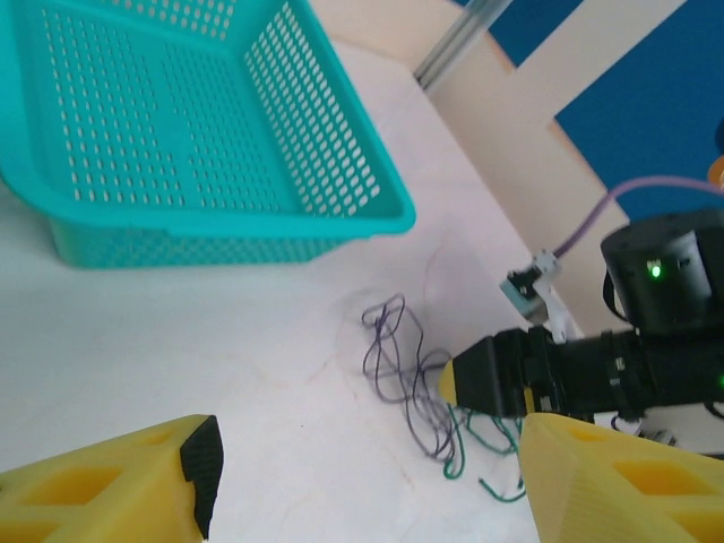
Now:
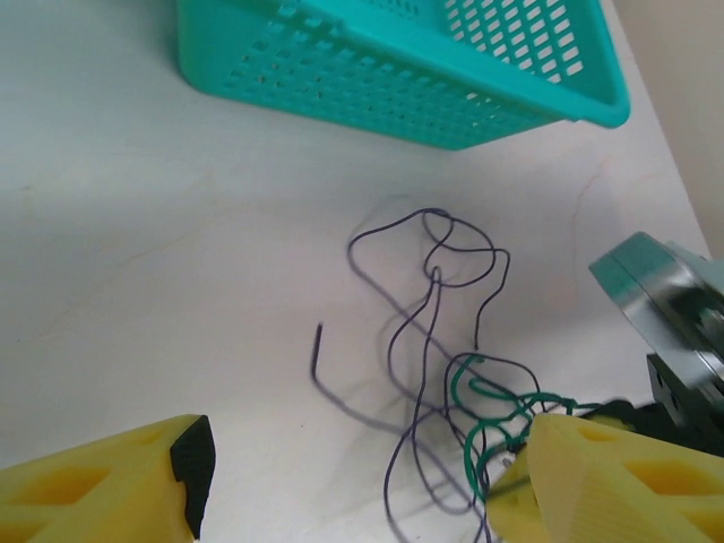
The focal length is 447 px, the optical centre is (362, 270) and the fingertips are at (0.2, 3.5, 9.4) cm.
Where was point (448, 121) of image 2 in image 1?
[286, 251]
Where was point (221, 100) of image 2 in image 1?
[97, 271]
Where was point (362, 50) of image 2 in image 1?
[191, 239]
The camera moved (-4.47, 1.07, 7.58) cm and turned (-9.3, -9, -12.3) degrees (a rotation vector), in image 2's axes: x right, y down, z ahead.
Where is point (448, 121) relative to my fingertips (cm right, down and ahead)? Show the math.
Same point in image 1: (286, 251)
Lens distortion: small
Corrected for the turn = (286, 251) rotated by (9.3, 9, 12.3) degrees = (369, 170)
Disparity in x = 369 - 448 = -79 px
Pixels from centre = 369 - 362 = 7 px
Depth = (focal length * move right - pixels from centre * move ahead) / disparity = (447 * (-4.47) - 7 * 7.58) / (-79) = (-1998.09 - 53.06) / (-79) = -2051.15 / (-79) = 26.0 cm
Right of the camera = (x - centre x) * depth / focal length = (448 - 362) * 26.0 / 447 = 5.0 cm
Down from the camera = (y - centre y) * depth / focal length = (121 - 270) * 26.0 / 447 = -8.7 cm
From the fingertips = (right, down, depth) - fingertips = (5.0, -8.7, 26.0) - (0.2, 3.5, 9.4) = (4.8, -12.2, 16.6) cm
Would the fingertips close on that exact spot? no
